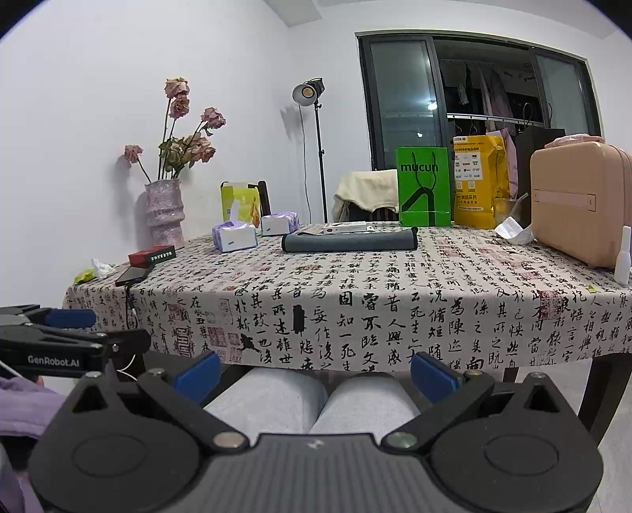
The point at 287,155 has a depth from the camera of seventy-nine inches.
Seen from the camera, the point at 395,100 lies at a depth of eighty-one inches.
The straight-line distance between the point at 429,268 and the point at 258,122 is sixty-three inches.
From the point at 287,155 to the point at 108,192 it is sixty inches.
